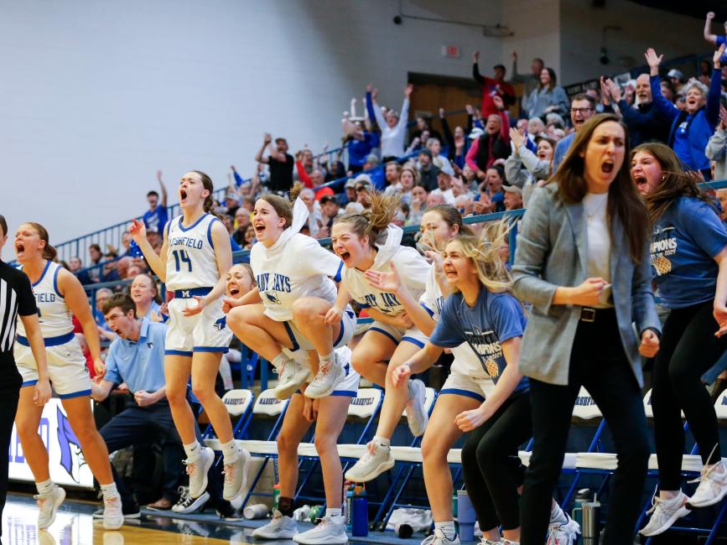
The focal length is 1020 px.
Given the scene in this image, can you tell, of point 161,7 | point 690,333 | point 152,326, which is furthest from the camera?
point 161,7

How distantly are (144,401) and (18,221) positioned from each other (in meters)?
10.3

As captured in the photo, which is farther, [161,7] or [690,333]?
[161,7]

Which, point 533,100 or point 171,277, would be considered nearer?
point 171,277

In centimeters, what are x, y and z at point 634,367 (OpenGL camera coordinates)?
(98, -34, -369)

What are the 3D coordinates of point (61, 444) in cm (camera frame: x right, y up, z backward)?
(-260, -148, -880)

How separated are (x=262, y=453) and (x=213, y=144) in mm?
12467

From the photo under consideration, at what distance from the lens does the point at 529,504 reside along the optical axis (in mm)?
3742

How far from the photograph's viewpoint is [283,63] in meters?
20.0

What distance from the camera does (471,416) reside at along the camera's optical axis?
437cm

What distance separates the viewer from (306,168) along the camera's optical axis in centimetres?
1614

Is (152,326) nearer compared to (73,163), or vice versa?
(152,326)

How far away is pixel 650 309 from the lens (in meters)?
3.80

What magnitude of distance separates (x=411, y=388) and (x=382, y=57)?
51.9 ft

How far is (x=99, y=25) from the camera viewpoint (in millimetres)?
18315

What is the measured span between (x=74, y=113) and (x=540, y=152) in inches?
444

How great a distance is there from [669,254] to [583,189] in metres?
1.08

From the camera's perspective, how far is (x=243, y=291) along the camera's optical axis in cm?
686

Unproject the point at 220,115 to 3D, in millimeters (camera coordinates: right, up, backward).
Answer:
(-2709, 2971, -19305)

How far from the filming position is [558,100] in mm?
14860

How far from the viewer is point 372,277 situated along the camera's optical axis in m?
5.23

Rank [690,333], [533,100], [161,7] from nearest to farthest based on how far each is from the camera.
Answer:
[690,333], [533,100], [161,7]

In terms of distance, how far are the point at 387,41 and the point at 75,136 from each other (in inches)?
266
